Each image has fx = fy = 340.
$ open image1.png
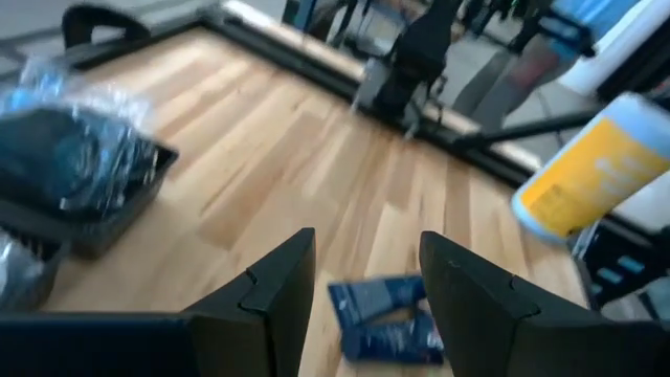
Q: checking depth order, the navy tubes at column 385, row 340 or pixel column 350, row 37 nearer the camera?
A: the navy tubes at column 385, row 340
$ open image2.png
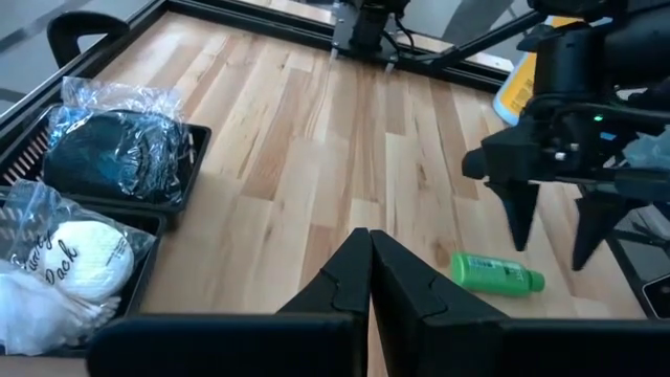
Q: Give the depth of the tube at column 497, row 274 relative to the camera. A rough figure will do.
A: approximately 14 inches
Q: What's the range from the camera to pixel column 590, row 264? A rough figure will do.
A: approximately 17 inches
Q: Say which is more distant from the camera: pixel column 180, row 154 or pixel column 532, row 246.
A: pixel column 532, row 246
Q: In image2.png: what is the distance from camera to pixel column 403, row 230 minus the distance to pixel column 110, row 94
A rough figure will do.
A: approximately 3 inches
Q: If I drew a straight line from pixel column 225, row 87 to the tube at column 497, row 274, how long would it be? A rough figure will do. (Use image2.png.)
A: approximately 18 inches
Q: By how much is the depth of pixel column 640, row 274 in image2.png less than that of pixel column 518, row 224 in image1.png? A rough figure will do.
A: 5 inches
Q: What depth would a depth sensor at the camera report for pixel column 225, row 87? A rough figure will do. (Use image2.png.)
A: approximately 20 inches
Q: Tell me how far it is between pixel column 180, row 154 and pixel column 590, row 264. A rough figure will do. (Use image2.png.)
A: approximately 20 inches
